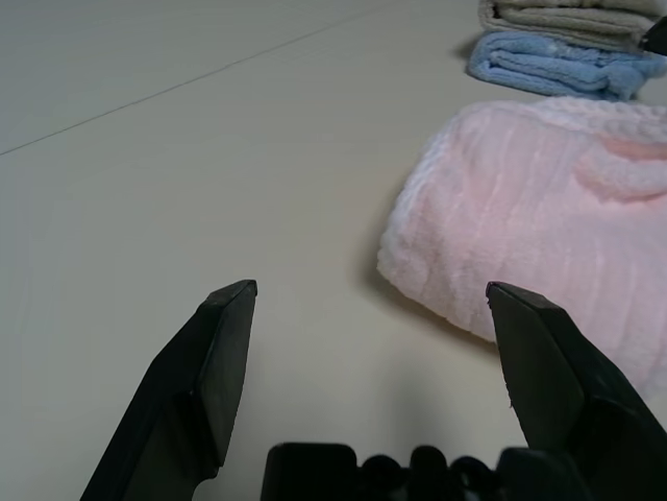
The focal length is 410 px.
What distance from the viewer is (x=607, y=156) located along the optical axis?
0.659 feet

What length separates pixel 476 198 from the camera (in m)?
0.185

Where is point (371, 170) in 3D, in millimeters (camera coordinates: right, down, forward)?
(25, -58, 281)

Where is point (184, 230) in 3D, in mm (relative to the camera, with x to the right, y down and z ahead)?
(-84, -14, 231)

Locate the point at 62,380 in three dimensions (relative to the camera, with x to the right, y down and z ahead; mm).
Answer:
(-110, 50, 164)

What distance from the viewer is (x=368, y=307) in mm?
195

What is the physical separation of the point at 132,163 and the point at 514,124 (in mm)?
237

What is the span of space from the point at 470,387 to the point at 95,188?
0.796ft

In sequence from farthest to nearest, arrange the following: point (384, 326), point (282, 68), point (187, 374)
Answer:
point (282, 68), point (384, 326), point (187, 374)

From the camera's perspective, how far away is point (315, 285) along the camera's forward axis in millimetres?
205

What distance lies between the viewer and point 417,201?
18.9 cm

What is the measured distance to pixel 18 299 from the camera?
0.630 feet

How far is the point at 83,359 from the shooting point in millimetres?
171

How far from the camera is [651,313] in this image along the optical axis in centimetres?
16.5

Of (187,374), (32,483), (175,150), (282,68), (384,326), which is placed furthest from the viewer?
(282,68)

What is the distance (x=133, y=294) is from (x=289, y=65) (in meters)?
0.305

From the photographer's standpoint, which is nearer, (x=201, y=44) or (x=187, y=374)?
(x=187, y=374)

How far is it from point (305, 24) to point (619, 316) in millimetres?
484

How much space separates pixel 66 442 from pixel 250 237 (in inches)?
4.84

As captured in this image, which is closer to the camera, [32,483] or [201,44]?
[32,483]

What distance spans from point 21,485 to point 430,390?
14.8 cm

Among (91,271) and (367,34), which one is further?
(367,34)

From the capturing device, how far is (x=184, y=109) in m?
0.335
